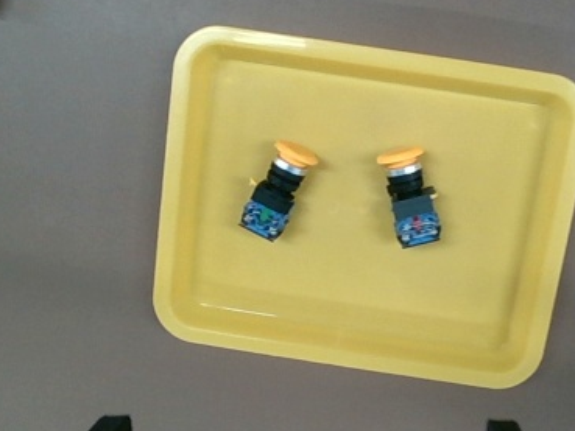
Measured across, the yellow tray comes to 333 mm.
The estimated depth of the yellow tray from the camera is 532 mm.
